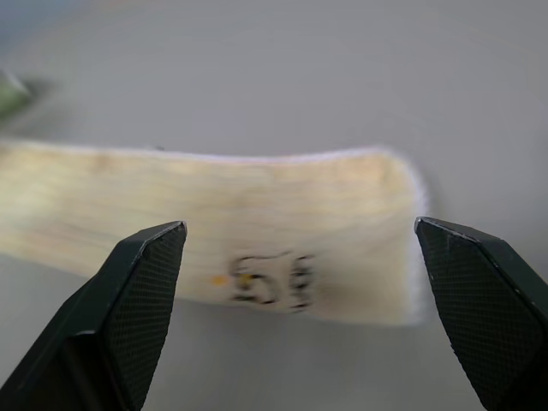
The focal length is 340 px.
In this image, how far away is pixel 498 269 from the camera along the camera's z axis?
0.221 ft

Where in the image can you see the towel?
[172,197]

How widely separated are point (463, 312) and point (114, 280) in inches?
3.02

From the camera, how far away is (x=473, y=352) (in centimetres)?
7.4

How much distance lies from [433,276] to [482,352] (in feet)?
0.082

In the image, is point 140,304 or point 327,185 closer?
point 140,304

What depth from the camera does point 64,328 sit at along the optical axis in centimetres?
5.7

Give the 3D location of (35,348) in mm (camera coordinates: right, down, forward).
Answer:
(-39, 24, 56)

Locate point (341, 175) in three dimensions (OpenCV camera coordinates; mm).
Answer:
(45, -19, 213)

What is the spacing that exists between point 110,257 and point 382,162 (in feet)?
0.579

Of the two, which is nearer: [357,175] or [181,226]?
[181,226]

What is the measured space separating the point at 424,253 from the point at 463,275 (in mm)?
22

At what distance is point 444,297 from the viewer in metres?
0.087

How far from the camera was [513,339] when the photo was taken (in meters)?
0.062

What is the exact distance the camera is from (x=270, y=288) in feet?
0.581

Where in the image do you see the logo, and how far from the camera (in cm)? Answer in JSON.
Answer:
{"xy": [270, 281], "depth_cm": 18.0}

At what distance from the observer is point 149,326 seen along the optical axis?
7.4 cm

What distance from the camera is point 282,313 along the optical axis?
0.537 ft

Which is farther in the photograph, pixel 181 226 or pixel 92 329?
pixel 181 226
